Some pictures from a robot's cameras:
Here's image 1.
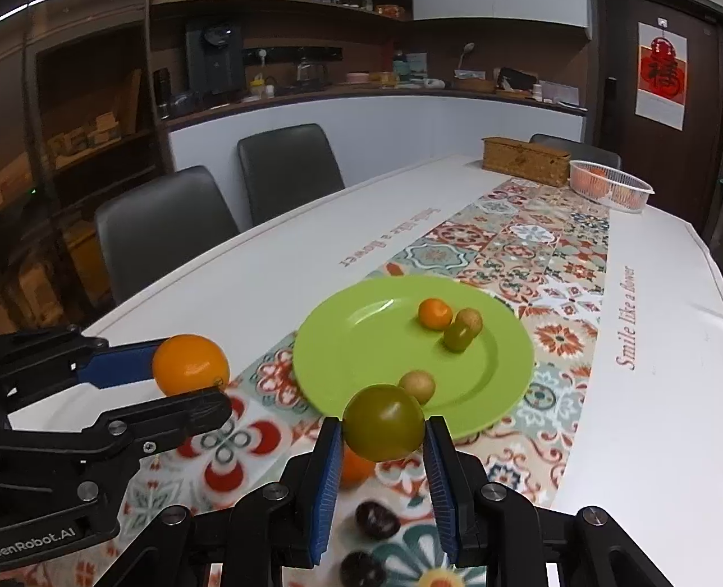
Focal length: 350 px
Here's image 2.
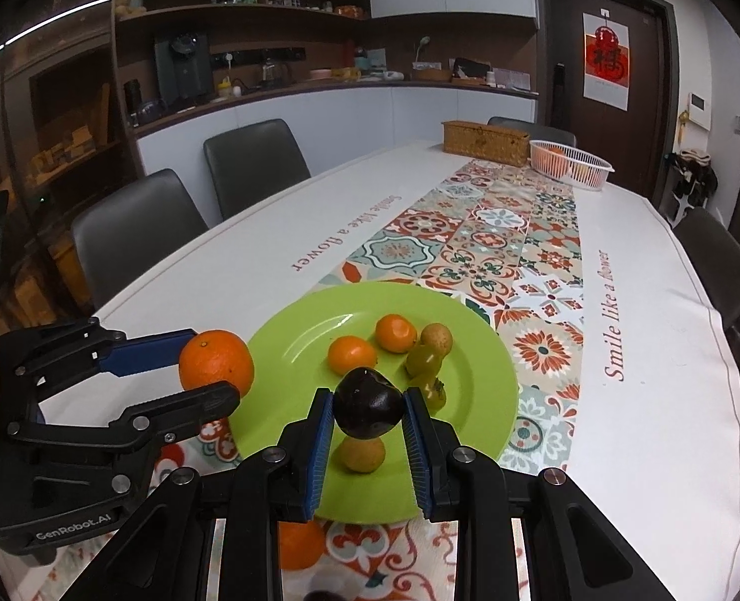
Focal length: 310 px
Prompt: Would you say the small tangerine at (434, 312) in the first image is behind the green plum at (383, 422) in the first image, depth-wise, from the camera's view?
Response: yep

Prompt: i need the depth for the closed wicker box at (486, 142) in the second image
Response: 75.2 centimetres

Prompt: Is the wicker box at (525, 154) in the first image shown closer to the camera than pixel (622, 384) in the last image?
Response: nope

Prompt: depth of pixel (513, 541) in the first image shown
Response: 5.3 centimetres

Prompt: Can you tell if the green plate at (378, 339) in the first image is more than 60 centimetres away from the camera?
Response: nope

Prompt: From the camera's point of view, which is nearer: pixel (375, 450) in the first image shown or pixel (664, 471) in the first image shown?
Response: pixel (375, 450) in the first image shown

